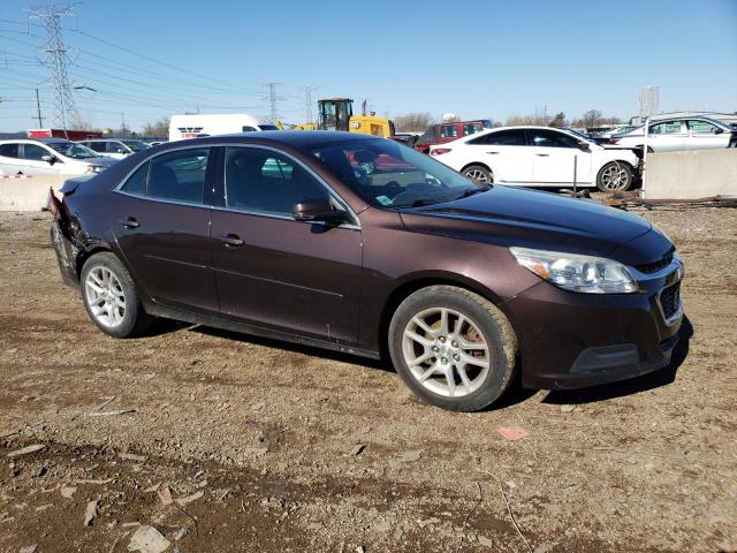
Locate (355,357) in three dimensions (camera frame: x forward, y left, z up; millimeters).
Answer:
(4555, 98, -598)

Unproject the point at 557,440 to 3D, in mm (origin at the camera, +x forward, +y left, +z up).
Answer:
(3291, -1008, -873)

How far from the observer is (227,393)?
13.3 ft

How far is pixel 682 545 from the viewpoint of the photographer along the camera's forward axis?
2434 mm

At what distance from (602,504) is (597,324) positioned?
93 cm

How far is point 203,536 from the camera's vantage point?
262 centimetres

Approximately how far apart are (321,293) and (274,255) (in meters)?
0.42

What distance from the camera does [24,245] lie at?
9828mm

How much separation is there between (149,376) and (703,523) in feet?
11.4

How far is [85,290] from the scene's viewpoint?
5.23 meters

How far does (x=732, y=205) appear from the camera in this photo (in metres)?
10.9

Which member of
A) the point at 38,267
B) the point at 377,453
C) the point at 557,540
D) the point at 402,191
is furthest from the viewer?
the point at 38,267

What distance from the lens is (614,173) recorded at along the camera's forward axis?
13.3 m

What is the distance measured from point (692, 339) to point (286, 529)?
11.3ft

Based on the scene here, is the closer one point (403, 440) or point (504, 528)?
point (504, 528)

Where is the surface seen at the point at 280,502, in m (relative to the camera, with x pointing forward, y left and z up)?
(2.84, 0.40, -1.04)

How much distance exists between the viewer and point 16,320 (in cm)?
579

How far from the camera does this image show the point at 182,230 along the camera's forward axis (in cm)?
448

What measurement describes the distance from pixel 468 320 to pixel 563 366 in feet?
1.85

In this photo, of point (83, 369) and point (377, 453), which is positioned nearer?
point (377, 453)

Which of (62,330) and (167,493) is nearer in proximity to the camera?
(167,493)

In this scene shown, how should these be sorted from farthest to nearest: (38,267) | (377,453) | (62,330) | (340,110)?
(340,110) > (38,267) > (62,330) > (377,453)

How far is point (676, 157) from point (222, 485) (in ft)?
39.2
